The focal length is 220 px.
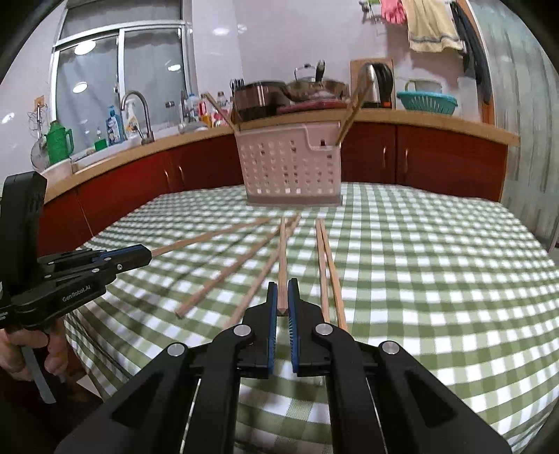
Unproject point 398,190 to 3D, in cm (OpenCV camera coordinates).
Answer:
(25.3, -9.7, 41.1)

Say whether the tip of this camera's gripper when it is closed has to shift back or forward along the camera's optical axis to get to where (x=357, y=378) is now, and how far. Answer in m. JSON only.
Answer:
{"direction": "back", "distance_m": 0.081}

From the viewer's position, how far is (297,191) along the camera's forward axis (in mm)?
370

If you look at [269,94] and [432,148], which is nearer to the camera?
[432,148]

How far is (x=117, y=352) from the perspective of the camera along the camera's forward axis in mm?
137

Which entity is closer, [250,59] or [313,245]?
[313,245]

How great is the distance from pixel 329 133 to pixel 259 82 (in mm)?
851

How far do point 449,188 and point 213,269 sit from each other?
65.7 cm

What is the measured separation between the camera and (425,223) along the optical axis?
280 mm

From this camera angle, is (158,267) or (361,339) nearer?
(361,339)

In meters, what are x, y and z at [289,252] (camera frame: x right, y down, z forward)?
(0.010, 0.021, 0.264)

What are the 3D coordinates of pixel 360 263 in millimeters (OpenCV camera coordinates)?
(88, 31, 226)

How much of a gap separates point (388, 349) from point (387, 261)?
0.18 m

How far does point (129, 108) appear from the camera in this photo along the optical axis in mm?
922

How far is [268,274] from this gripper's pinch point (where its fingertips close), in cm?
10.1

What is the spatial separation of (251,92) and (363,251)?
3.479 feet

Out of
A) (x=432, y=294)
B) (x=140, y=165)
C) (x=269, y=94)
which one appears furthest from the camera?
(x=269, y=94)

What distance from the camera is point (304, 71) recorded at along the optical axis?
29.54 inches

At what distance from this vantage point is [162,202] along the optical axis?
55.9 cm

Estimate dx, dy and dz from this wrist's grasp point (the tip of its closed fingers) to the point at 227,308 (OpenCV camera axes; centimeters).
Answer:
(-5.2, 3.2, 6.0)

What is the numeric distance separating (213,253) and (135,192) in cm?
61.5

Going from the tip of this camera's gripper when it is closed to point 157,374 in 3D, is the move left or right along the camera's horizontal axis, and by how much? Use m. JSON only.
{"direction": "left", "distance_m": 0.039}

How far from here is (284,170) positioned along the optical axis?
1.166 feet

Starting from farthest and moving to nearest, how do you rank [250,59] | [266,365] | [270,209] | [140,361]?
1. [250,59]
2. [270,209]
3. [140,361]
4. [266,365]

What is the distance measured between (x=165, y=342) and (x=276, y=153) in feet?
1.03

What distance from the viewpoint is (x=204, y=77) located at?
46.83 inches

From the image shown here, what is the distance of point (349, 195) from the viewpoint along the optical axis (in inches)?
16.18
